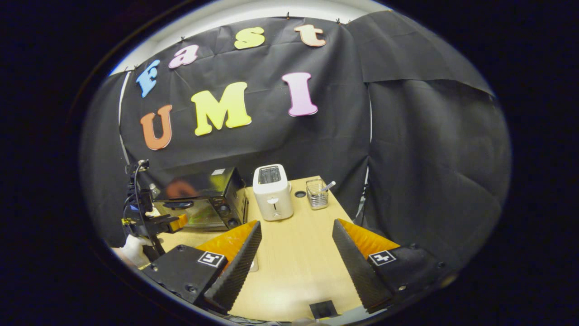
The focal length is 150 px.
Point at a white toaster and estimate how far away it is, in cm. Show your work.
Position in the image: (272, 186)
Edges: (255, 195), (290, 189)
Size in pixels = √((290 - 255)² + (195 - 189)²) = 36 px
Real size ≈ 11.1 cm
Distance = focal length · real size / size in pixels = 150 · 11.1 / 36 = 46.2 cm
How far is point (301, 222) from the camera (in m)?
0.457
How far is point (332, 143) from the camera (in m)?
0.839
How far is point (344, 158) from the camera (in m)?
0.884
